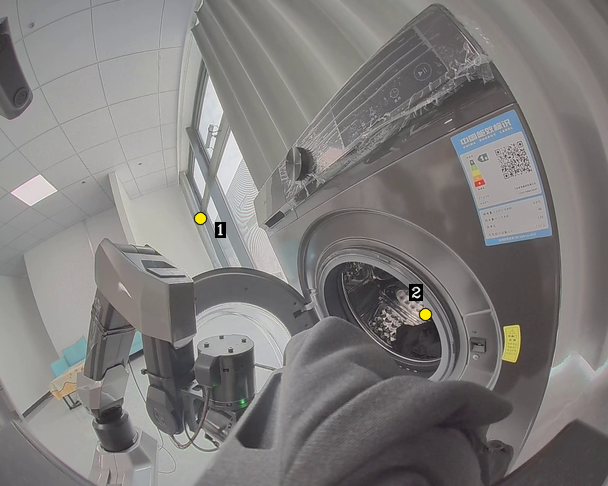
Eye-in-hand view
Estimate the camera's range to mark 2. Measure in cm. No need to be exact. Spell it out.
Fifty-four centimetres
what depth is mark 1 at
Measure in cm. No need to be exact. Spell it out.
Three hundred fifty-six centimetres
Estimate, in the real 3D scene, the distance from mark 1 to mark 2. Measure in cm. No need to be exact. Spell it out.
Three hundred eighty-six centimetres
